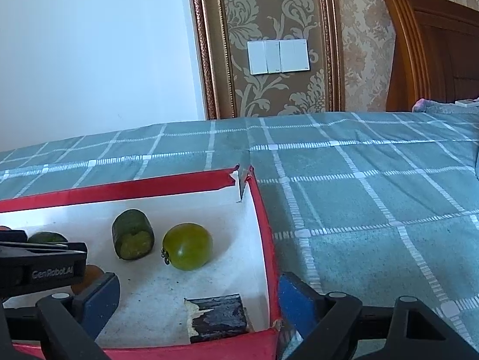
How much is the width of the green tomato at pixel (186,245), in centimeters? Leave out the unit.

3.6

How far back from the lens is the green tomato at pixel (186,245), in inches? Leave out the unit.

8.9

